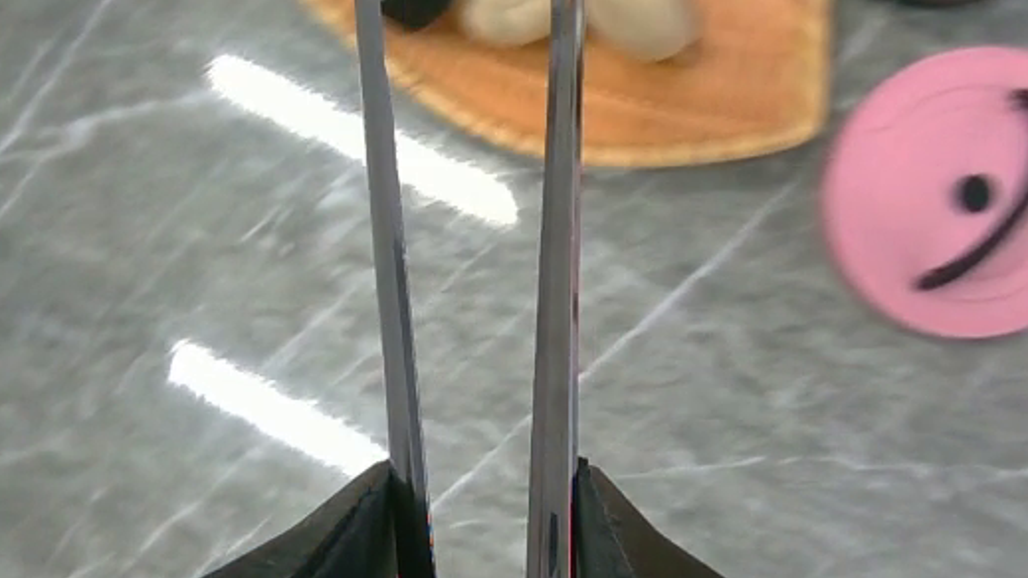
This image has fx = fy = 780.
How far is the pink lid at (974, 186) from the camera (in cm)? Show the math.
True size ≈ 12.1 cm
Endpoints: (974, 48), (974, 337)
Size in the image = 337 - 48 = 289 px
Distance from the camera = focal length * true size / size in the image = 780 * 12.1 / 289 = 32.7 cm
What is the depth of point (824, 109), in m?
0.35
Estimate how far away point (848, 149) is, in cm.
33.0
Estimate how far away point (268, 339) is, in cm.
38.1
